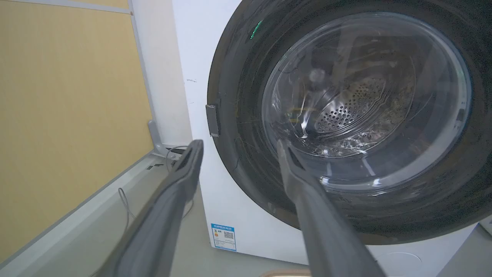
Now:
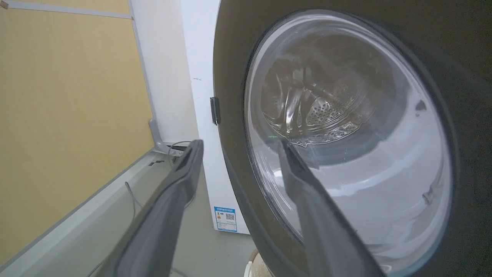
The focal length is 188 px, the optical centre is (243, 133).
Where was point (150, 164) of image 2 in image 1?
[149, 167]
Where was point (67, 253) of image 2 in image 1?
[54, 265]
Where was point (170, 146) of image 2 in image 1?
[169, 149]
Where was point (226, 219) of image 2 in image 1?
[225, 237]
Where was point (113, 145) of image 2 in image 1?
[108, 148]
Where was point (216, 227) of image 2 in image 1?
[214, 245]
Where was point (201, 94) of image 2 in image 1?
[196, 98]
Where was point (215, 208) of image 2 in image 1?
[212, 225]
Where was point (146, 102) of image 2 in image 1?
[145, 102]
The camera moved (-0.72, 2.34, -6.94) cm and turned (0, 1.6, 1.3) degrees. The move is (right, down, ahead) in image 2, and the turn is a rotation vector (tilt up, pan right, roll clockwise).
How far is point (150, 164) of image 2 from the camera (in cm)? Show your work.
Match in image 1: (149, 167)
Lens distortion: small
Without the rotation = (149, 167) rotated by (0, -1.6, -1.3) degrees = (143, 170)
Disparity in x = 143 - 150 = -7 px, too small to triangulate
Depth by eye: about 110.0 cm
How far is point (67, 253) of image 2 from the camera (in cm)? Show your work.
Match in image 1: (54, 265)
Lens distortion: too large to triangulate
Depth by eye: about 61.6 cm
